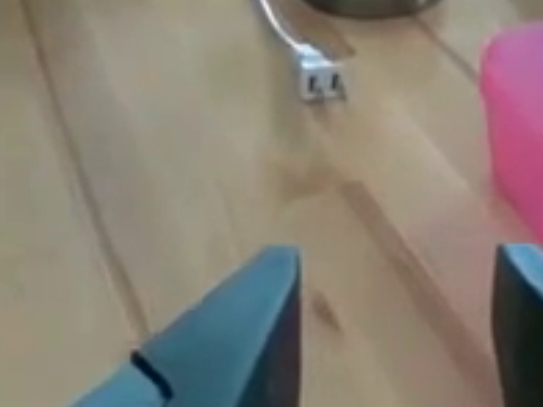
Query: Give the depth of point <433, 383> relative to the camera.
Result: 34 centimeters
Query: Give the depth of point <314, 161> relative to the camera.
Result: 44 centimeters
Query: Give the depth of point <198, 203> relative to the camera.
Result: 43 centimeters
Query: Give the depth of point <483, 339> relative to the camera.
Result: 35 centimeters
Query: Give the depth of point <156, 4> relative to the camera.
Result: 56 centimeters
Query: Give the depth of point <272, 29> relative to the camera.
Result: 53 centimeters
